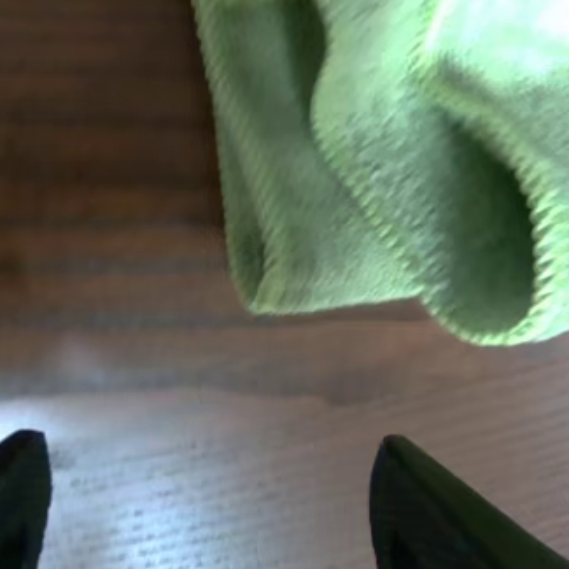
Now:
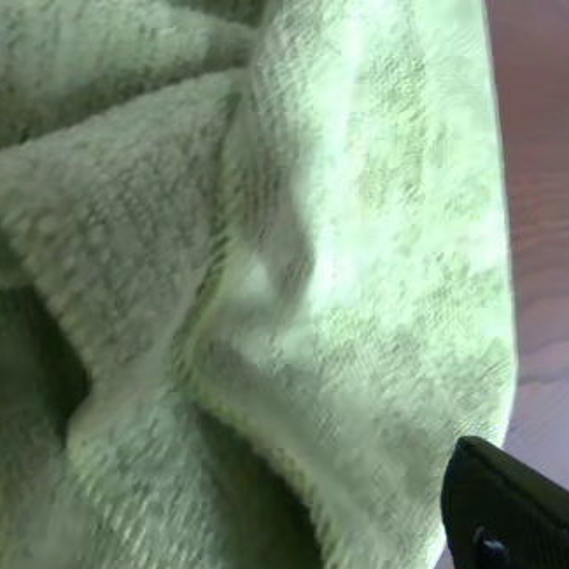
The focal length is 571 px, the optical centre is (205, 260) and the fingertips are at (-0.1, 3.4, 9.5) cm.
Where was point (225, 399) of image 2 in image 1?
[460, 109]
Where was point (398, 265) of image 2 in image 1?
out of view
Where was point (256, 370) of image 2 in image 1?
[498, 87]
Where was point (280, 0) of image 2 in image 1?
out of view
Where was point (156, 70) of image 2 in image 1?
out of view
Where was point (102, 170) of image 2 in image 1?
out of view
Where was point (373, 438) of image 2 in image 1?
out of view
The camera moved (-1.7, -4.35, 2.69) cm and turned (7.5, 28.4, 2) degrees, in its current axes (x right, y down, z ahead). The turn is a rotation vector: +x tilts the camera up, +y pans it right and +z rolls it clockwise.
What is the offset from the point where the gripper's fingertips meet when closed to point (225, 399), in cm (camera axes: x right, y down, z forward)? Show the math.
Match in image 1: (460, 109)
Lens distortion: small
With the camera's turn undone = (460, 109) rotated by (-7.5, -28.4, -2) degrees = (156, 194)
Disparity in y = 194 - 399 = -205 px
Pixels from centre = 194 - 260 = -66 px
Depth = (focal length * move down - pixels from centre * move ahead) / disparity = (571 * (-4.35) - (-66) * 2.69) / (-205) = (-2483.85 - (-177.54)) / (-205) = -2306.31 / (-205) = 11.3 cm
Right of the camera = (x - centre x) * depth / focal length = (225 - 205) * 11.3 / 571 = 0.4 cm
Down from the camera = (y - centre y) * depth / focal length = (399 - 260) * 11.3 / 571 = 2.8 cm
Offset = (right, down, depth) - fingertips = (0.4, 2.8, 11.3) - (-0.1, 3.4, 9.5) = (0.5, -0.6, 1.8) cm
Between the fingers? no
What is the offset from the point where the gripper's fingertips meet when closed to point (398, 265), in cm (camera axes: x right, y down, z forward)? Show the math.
Match in image 1: out of view, so can't triangulate
Estimated depth ~ 13.9 cm
Right of the camera = (x - centre x) * depth / focal length = (398 - 205) * 13.9 / 571 = 4.7 cm
Down from the camera = (y - centre y) * depth / focal length = (265 - 260) * 13.9 / 571 = 0.1 cm
Offset = (right, down, depth) - fingertips = (4.7, 0.1, 13.9) - (-0.1, 3.4, 9.5) = (4.8, -3.3, 4.4) cm
Between the fingers? no
